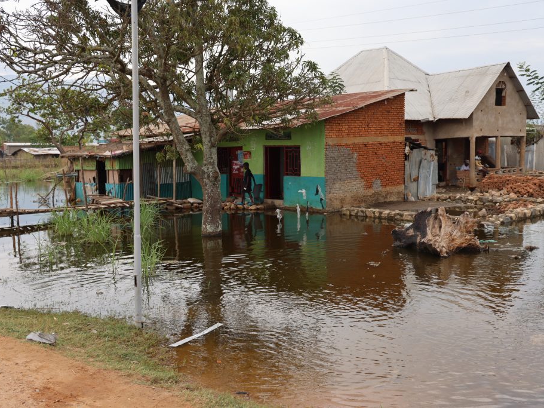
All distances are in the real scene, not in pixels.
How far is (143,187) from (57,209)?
16.5 ft

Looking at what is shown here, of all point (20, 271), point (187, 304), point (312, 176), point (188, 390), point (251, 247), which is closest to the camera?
point (188, 390)

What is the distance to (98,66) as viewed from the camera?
500 inches

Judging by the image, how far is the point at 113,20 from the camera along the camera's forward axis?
533 inches

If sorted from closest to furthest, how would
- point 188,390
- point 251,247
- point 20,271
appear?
point 188,390
point 20,271
point 251,247

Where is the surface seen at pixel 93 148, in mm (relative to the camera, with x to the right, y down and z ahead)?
(-7555, -2350, 21483)

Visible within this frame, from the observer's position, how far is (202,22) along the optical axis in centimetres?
1268

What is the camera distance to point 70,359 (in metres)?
6.00

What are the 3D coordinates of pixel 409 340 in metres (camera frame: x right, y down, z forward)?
(1.89, 1.87, 6.98)

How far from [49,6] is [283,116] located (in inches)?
278

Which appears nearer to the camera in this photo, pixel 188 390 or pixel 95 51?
pixel 188 390

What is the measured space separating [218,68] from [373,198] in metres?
8.54

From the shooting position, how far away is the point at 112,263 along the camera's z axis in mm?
11297

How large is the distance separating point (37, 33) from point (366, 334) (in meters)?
10.4

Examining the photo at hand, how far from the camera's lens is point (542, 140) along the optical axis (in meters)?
30.3

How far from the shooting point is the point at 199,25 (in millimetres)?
12770

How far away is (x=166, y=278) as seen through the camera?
10.4m

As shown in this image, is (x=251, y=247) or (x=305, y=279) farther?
(x=251, y=247)

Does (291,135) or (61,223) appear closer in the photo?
(61,223)

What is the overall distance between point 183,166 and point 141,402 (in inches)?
715

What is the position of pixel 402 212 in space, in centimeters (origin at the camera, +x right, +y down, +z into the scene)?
(435, 30, 1704)

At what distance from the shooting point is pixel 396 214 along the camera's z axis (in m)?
17.1

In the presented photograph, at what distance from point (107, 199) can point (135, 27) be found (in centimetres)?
1358
